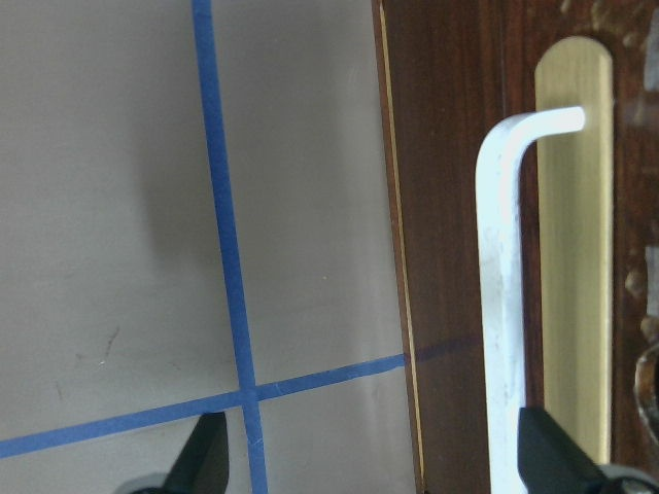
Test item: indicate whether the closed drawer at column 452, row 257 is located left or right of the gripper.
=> Right.
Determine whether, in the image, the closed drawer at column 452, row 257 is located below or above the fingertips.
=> Above.
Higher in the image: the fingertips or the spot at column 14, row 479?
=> The fingertips.
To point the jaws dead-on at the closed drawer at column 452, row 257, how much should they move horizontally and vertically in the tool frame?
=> 4.8 cm to the right; 4.3 cm up.
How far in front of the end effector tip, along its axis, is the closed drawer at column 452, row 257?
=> 8.8 cm.
